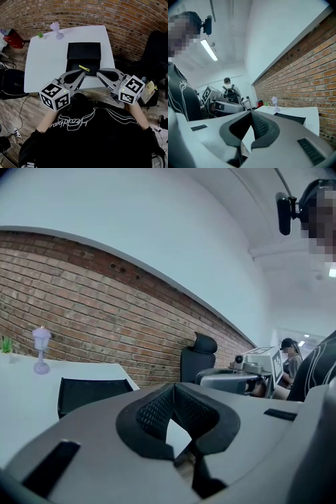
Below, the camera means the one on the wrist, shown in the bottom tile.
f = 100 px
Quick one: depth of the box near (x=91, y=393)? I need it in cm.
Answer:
24.8 centimeters
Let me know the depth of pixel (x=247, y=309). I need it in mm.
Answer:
1235 millimeters
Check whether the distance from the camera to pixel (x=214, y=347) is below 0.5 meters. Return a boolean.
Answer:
False
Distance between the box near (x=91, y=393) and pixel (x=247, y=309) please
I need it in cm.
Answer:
181.6 centimeters
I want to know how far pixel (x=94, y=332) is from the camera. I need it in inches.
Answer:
23.6 inches
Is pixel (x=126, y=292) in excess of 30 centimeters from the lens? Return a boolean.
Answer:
True
